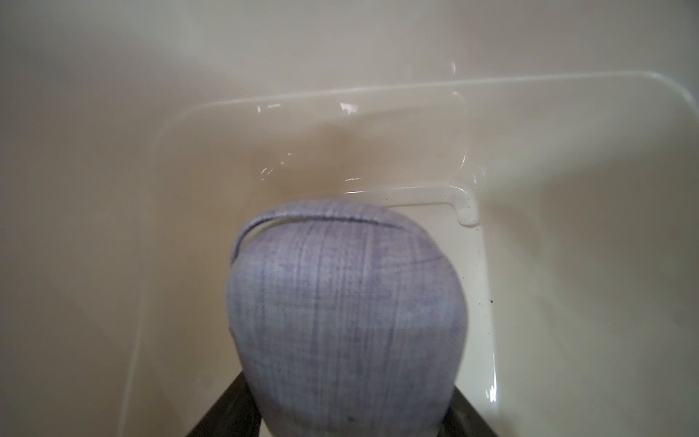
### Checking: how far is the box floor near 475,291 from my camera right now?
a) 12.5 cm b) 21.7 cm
b)

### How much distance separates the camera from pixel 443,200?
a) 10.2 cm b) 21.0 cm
b)

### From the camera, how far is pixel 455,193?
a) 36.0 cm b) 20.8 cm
b)

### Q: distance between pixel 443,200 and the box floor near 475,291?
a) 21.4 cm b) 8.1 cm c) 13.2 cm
b)

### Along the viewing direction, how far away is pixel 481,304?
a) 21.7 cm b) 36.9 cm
a)

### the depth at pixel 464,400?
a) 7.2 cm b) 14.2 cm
a)

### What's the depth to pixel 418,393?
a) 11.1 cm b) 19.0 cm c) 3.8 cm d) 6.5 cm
d)

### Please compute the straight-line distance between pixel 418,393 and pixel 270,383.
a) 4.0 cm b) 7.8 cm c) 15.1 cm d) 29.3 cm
a)

